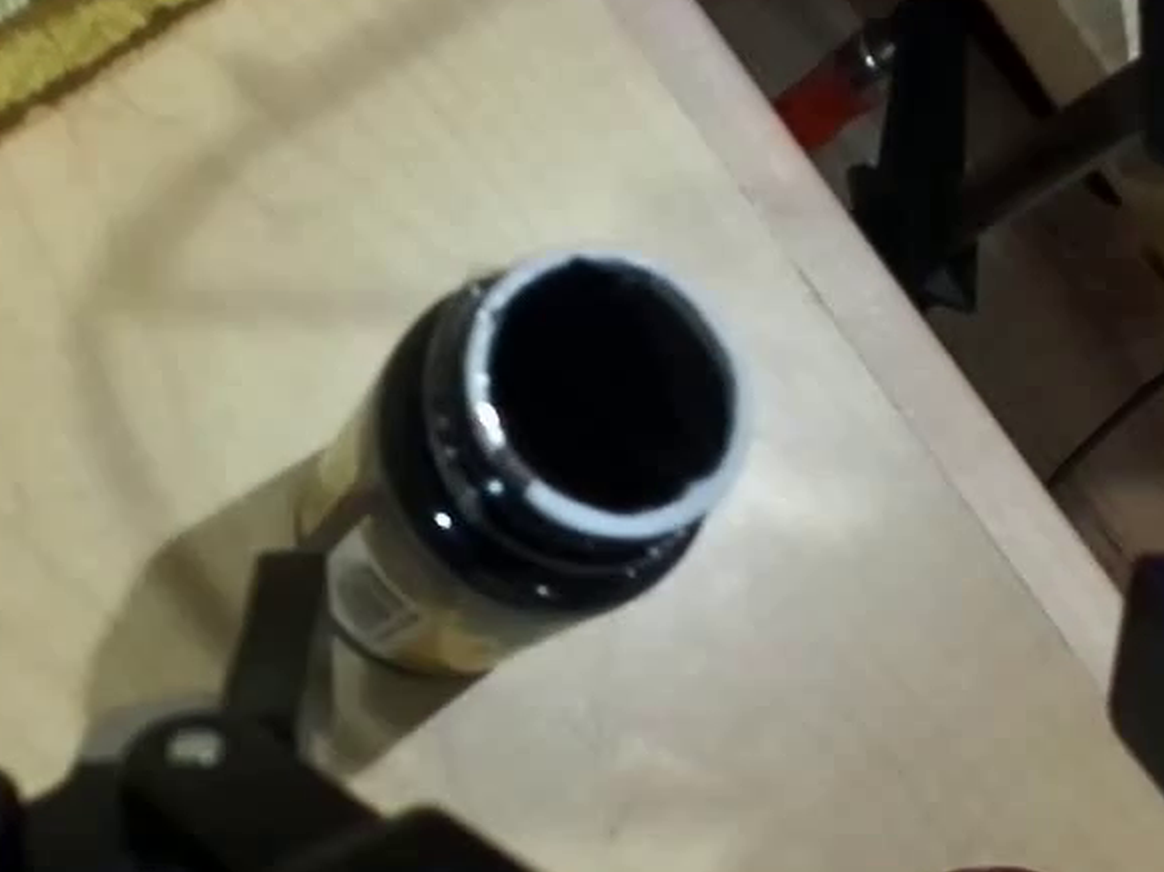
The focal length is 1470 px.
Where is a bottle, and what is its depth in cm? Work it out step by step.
Position in the image: (525, 469)
Opposite edges: (441, 300), (593, 613)
Span in the image = sqrt((593 - 441)^2 + (613 - 300)^2) = 348 px
True span: about 4.4 cm
Distance from the camera = focal length * true span / span in the image = 1470 * 4.4 / 348 = 18.6 cm
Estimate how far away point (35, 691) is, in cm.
22.8
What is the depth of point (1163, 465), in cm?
120.2
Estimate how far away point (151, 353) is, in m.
0.247
